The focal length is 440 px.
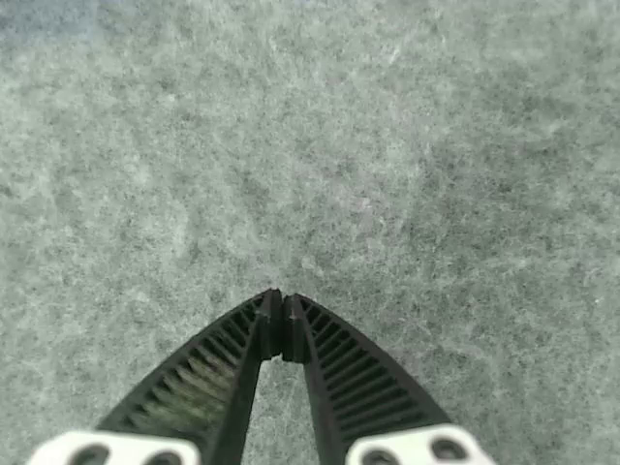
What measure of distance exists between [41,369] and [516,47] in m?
0.188

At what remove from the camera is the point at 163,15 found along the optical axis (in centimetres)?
15.0

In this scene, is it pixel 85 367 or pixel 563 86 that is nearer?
pixel 85 367

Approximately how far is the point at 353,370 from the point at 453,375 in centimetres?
5.5

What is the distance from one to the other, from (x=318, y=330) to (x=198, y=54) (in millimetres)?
101

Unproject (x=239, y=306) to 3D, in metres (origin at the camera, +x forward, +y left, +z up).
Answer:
(0.117, 0.021, -0.020)

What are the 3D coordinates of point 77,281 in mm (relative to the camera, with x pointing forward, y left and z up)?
(135, 75, -15)

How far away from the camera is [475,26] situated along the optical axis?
0.511ft

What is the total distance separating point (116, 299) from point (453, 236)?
0.109m

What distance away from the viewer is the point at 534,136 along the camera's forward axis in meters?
0.151

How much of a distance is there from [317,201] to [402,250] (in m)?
0.032

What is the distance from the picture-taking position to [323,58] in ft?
0.494

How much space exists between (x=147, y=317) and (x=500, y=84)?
141mm

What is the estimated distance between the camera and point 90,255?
0.449 feet

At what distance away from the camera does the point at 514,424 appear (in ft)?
0.449

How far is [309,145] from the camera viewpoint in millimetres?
146

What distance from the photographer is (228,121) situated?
145mm

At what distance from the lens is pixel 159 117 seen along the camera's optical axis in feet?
0.473

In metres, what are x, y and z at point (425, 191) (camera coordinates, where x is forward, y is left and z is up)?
(0.146, -0.035, 0.014)
